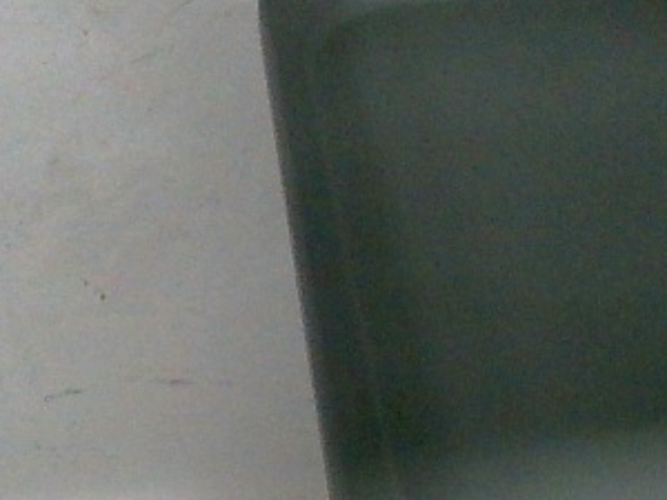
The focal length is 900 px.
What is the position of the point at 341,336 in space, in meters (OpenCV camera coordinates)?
(0.001, 0.013, 0.130)

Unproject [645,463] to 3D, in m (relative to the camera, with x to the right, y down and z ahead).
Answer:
(0.042, 0.029, 0.118)

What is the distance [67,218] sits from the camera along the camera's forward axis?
16.2 cm

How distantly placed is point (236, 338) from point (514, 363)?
0.043m

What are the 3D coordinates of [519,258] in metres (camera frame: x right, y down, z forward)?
(0.030, 0.002, 0.146)

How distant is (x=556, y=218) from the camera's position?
0.153 meters

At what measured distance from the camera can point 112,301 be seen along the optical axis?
0.148 meters

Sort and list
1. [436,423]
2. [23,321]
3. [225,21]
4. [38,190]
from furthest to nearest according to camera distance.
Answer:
[225,21], [38,190], [23,321], [436,423]

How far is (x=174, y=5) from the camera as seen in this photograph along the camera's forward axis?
212 mm

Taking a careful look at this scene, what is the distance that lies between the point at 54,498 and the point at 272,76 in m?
0.083

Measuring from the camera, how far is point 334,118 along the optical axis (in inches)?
6.72

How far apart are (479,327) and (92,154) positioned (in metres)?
0.084

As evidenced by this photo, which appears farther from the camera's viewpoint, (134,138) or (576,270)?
(134,138)

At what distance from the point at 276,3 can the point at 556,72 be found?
5.6 centimetres

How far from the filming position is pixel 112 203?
16.5 centimetres

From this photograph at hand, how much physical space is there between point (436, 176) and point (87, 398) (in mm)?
71

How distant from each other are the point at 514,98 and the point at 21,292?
0.097 metres

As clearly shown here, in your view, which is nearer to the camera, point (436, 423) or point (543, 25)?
point (436, 423)

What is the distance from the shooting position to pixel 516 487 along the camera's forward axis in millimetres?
115

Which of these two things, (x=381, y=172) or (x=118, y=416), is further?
(x=381, y=172)

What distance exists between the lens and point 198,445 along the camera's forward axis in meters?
0.127

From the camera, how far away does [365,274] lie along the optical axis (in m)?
0.143

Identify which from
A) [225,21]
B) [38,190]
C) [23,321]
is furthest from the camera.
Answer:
[225,21]
